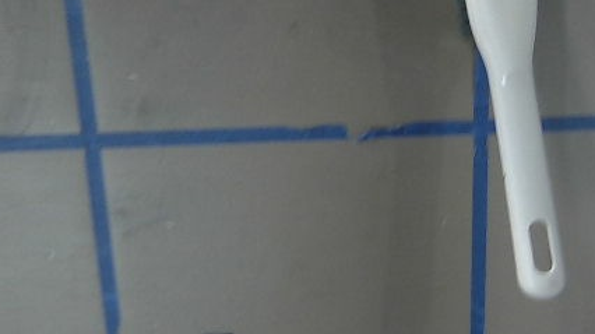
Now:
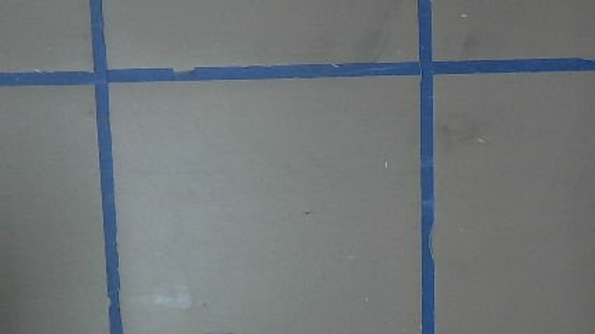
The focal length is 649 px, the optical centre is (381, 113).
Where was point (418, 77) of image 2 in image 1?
[82, 152]
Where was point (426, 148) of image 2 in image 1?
[102, 236]
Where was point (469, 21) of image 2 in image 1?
[142, 84]
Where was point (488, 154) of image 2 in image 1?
[179, 240]
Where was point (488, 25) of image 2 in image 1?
[166, 89]
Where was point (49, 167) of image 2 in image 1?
out of view
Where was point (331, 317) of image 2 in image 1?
out of view
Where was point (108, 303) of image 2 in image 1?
out of view
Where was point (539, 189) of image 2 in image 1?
[246, 278]
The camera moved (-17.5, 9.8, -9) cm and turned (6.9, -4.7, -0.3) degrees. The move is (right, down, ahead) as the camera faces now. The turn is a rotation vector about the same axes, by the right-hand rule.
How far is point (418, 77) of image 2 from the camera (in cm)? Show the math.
In image 1: (82, 152)
Lens distortion: small
Without the rotation = (82, 152) rotated by (-6.9, 4.7, 0.3) degrees = (140, 227)
Disparity in x = 140 - 418 = -278 px
Pixels from centre = 140 - 381 = -241 px
Depth = (focal length × move right - pixels from centre × move ahead) / disparity = (649 × (-17.5) - (-241) × (-9)) / (-278) = (-11357.5 - 2169) / (-278) = -13526.5 / (-278) = 48.7 cm
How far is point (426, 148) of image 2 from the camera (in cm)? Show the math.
In image 1: (102, 236)
Lens distortion: small
Without the rotation = (102, 236) rotated by (-6.9, 4.7, 0.3) degrees = (155, 313)
Disparity in x = 155 - 426 = -271 px
Pixels from centre = 155 - 381 = -226 px
Depth = (focal length × move right - pixels from centre × move ahead) / disparity = (649 × (-17.5) - (-226) × (-9)) / (-271) = (-11357.5 - 2034) / (-271) = -13391.5 / (-271) = 49.4 cm
